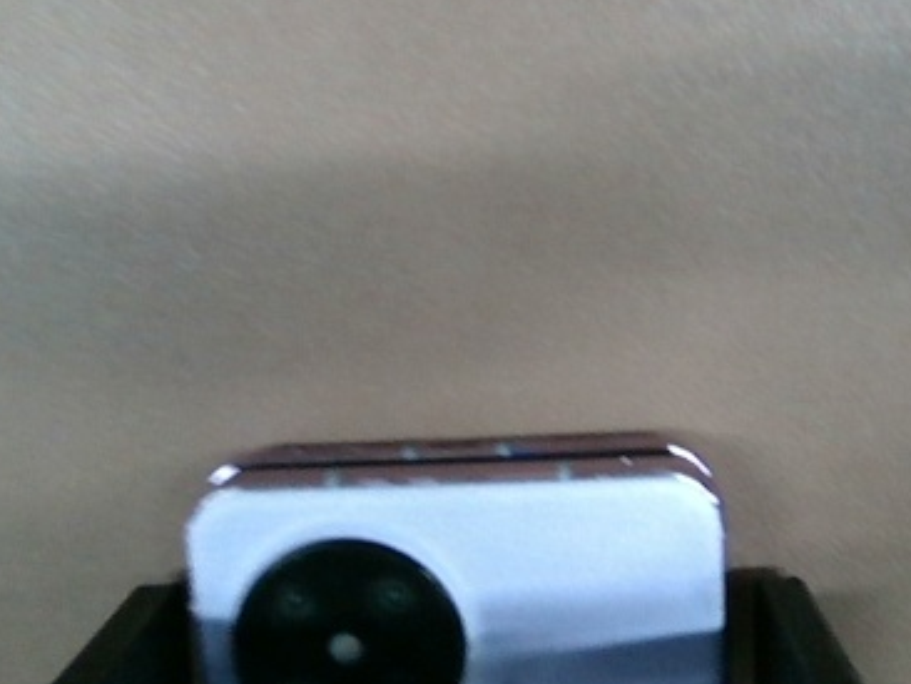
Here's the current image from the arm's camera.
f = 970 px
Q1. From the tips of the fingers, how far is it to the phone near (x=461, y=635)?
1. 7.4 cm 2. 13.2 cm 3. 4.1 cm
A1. 3

